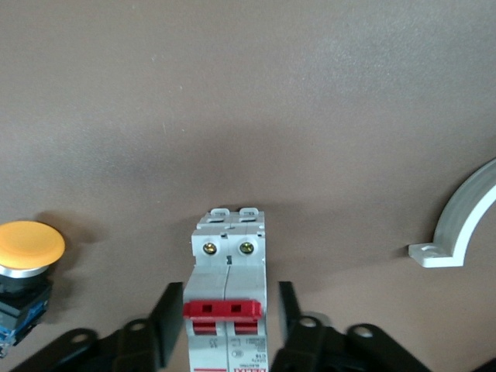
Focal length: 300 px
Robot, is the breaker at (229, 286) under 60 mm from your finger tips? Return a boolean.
True
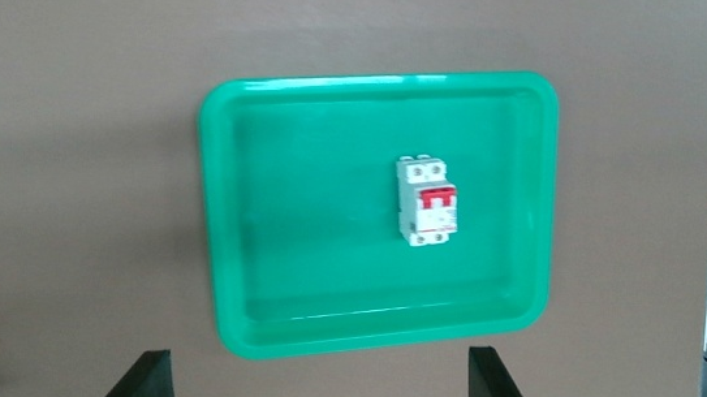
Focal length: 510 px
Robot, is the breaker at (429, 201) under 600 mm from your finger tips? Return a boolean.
True
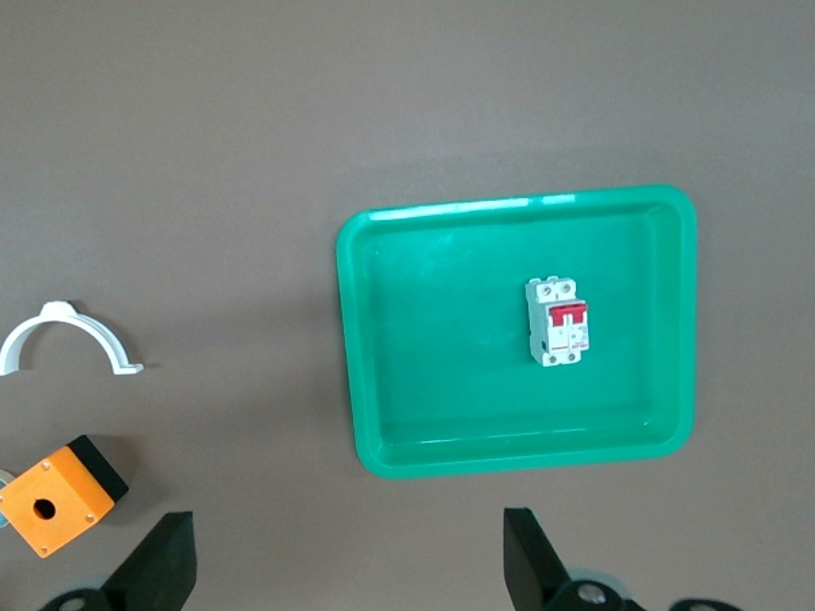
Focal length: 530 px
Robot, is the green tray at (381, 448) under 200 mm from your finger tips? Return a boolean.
False
